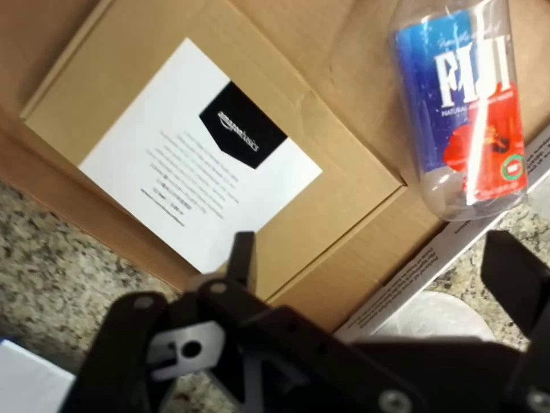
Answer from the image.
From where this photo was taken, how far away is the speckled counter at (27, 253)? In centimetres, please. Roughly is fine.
Around 38 cm
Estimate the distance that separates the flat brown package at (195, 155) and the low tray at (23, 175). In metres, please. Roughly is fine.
Around 0.13 m
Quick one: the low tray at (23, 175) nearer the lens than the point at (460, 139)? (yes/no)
No
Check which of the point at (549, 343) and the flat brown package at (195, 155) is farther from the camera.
The flat brown package at (195, 155)
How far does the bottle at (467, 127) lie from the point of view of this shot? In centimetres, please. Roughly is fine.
Around 25 cm
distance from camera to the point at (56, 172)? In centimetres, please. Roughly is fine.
Around 33 cm
